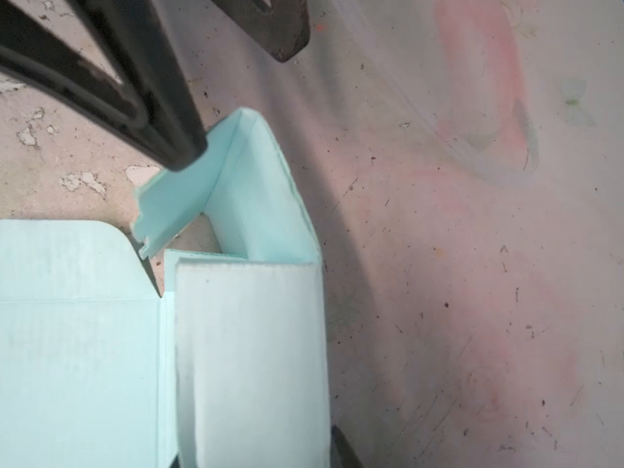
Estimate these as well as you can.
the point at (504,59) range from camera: 29.9 centimetres
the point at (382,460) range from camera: 19.3 centimetres
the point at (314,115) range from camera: 22.1 centimetres
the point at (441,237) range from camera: 24.1 centimetres
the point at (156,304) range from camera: 15.9 centimetres
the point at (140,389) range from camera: 14.7 centimetres
